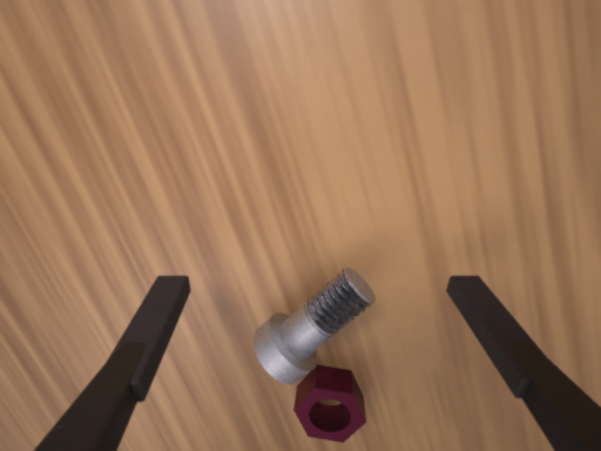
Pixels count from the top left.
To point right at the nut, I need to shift 6 millimeters right and 71 millimeters down.
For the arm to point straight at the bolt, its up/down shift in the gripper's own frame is 16 millimeters down.
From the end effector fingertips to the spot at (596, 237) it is 98 millimeters.
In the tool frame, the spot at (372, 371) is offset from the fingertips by 24 millimeters right, 52 millimeters down and 7 millimeters forward.
